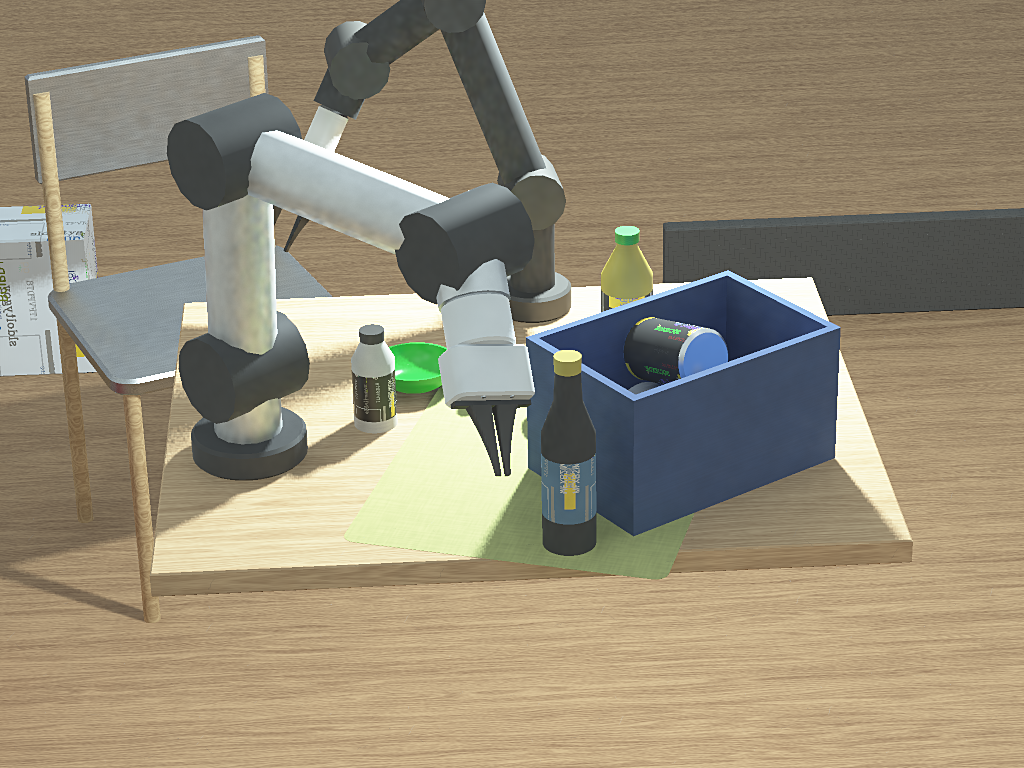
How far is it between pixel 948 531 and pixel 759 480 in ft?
5.69

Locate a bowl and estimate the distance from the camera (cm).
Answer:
(417, 367), 332.4 cm

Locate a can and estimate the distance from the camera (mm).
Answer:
(671, 350), 3019 mm

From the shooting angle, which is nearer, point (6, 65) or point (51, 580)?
point (51, 580)

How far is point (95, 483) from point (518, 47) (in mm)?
2473

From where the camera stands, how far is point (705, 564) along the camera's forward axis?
9.630ft

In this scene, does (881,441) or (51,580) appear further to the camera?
(881,441)

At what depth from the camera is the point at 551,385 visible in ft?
9.87

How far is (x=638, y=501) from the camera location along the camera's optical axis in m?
2.94

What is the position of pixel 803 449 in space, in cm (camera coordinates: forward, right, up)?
(307.0, 33.8, -7.6)

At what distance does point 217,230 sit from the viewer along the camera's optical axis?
9.741 ft

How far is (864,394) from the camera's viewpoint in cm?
517.9

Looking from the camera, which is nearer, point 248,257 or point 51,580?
point 248,257

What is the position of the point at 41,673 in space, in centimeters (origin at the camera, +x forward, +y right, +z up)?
(434.3, -77.1, -47.4)

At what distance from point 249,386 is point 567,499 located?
409 mm

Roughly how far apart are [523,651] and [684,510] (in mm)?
1430

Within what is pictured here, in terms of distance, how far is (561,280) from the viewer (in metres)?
3.48

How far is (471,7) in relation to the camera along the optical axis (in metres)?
3.25

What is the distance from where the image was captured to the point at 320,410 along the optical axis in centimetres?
324.1
